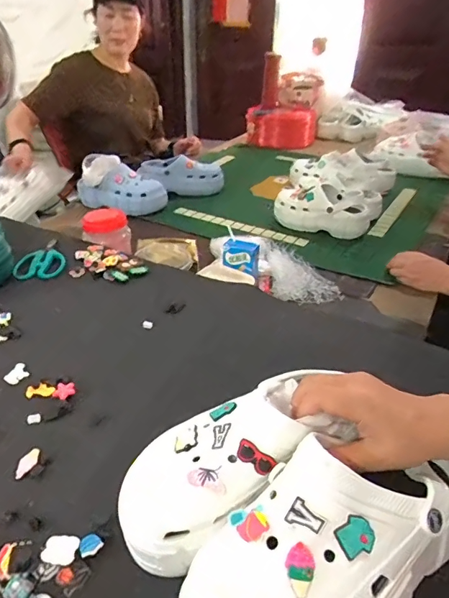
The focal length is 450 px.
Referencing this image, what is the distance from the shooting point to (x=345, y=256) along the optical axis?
115.5 cm

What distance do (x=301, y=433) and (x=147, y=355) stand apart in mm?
286

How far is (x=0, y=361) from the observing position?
57.6 centimetres

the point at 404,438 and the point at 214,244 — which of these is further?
the point at 214,244

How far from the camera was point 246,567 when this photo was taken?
285mm

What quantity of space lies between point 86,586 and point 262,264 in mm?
718

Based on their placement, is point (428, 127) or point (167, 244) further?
point (428, 127)

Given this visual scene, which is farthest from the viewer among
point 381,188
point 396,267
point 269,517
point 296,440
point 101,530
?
point 381,188

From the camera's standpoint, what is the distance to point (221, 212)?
4.677 feet

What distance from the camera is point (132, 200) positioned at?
4.115ft

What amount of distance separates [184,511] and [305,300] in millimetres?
632

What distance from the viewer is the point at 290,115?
1917 mm

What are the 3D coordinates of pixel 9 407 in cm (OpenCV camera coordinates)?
(-24.3, 12.3, 50.7)

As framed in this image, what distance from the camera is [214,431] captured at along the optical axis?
36.6cm

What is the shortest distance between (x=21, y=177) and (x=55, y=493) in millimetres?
1170

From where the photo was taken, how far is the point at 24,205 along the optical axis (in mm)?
1319

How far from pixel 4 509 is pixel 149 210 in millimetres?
986

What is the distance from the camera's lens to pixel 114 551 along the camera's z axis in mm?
370

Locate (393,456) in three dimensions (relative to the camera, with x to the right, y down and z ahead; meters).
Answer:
(0.131, 0.122, 0.349)

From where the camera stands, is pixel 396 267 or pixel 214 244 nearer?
pixel 396 267

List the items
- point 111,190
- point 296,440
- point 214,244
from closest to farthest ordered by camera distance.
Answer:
point 296,440 → point 214,244 → point 111,190

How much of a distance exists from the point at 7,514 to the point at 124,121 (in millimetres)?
1802

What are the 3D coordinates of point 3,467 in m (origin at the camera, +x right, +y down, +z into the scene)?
(-0.217, 0.166, 0.441)
